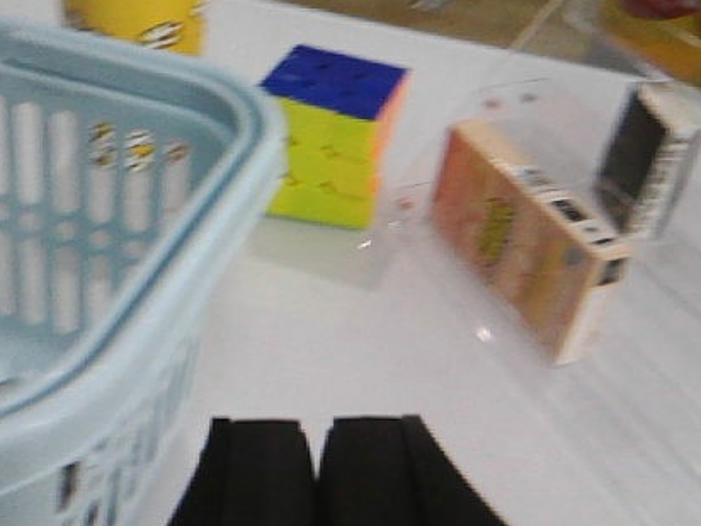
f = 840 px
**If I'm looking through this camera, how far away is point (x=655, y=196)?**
47.6 centimetres

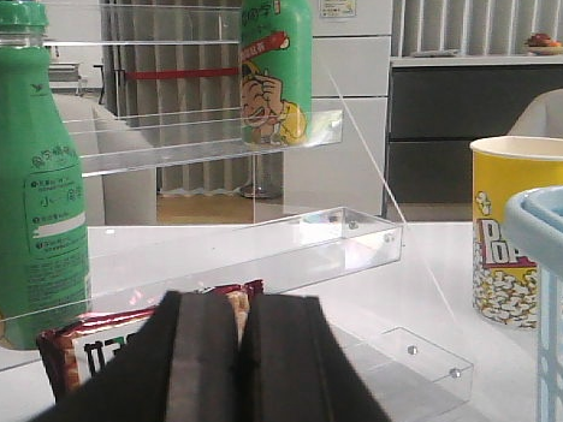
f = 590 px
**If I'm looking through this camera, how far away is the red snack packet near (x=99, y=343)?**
32.6 centimetres

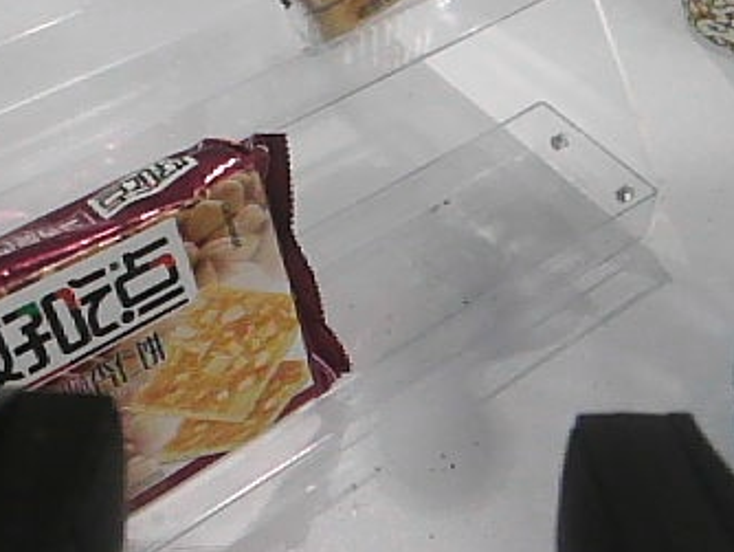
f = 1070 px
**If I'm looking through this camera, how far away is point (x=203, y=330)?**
38.4 centimetres

